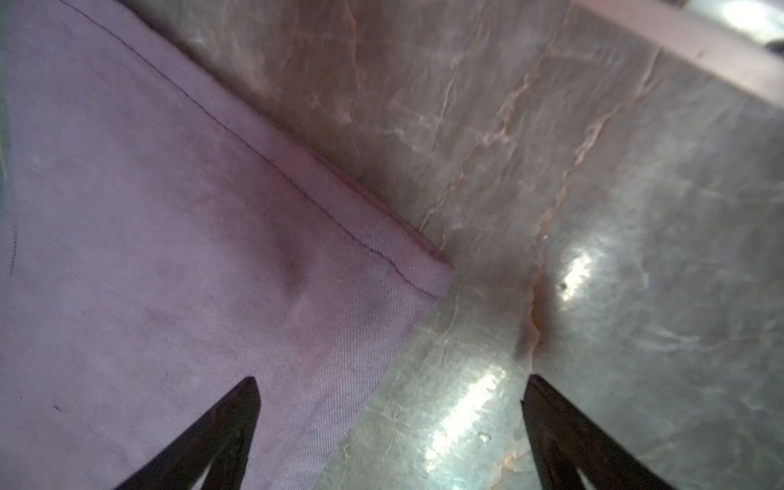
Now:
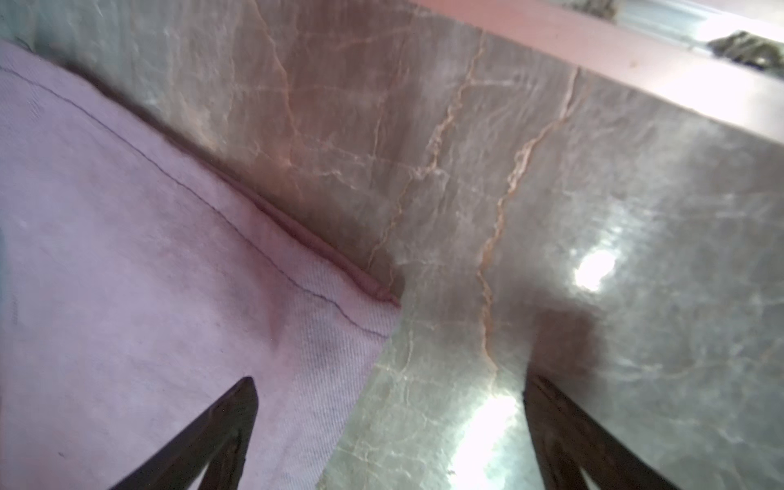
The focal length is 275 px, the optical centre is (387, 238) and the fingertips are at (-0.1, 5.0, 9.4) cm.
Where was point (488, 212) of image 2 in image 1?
[551, 183]
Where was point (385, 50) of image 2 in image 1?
[467, 10]
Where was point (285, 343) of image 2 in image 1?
[335, 298]
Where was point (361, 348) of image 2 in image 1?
[406, 309]
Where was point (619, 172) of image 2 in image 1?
[685, 153]
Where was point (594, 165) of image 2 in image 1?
[663, 144]
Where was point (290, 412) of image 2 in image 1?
[329, 367]
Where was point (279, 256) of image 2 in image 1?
[338, 209]
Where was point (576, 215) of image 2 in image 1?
[638, 192]
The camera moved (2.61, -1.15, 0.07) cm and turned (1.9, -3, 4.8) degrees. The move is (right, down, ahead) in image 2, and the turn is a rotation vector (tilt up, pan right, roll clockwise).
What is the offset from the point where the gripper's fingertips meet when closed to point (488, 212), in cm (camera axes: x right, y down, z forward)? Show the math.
Same point in image 1: (551, 183)
Lens distortion: small
With the camera's turn undone = (551, 183) rotated by (-1.9, 3, -4.8) degrees = (565, 176)
Parallax in x = 565 − 488 = 77 px
Pixels from centre = 565 − 387 = 178 px
Depth = (focal length × move right − pixels from centre × move ahead) / parallax = (275 × 2.61 − 178 × 0.07) / 77 = (717.75 − 12.46) / 77 = 705.29 / 77 = 9.2 cm
Right of the camera = (x − centre x) × depth / focal length = (488 − 387) × 9.2 / 275 = 3.4 cm
Down from the camera = (y − centre y) × depth / focal length = (212 − 238) × 9.2 / 275 = -0.9 cm
From the fingertips = (right, down, depth) − fingertips = (3.4, -0.9, 9.2) − (-0.1, 5.0, 9.4) = (3.5, -5.9, -0.2) cm
Between the fingers? no
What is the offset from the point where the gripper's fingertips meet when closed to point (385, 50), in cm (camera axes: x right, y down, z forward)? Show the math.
Same point in image 1: (467, 10)
Lens distortion: small
With the camera's turn undone = (467, 10) rotated by (-1.9, 3, -4.8) degrees = (462, 15)
Parallax in x = 462 − 385 = 77 px
Pixels from centre = 462 − 387 = 75 px
Depth = (focal length × move right − pixels from centre × move ahead) / parallax = (275 × 2.61 − 75 × 0.07) / 77 = (717.75 − 5.25) / 77 = 712.5 / 77 = 9.3 cm
Right of the camera ≈ -0.1 cm
Down from the camera ≈ -5.9 cm
From the fingertips = (right, down, depth) − fingertips = (-0.1, -5.9, 9.3) − (-0.1, 5.0, 9.4) = (0.0, -10.9, -0.1) cm
Between the fingers? no
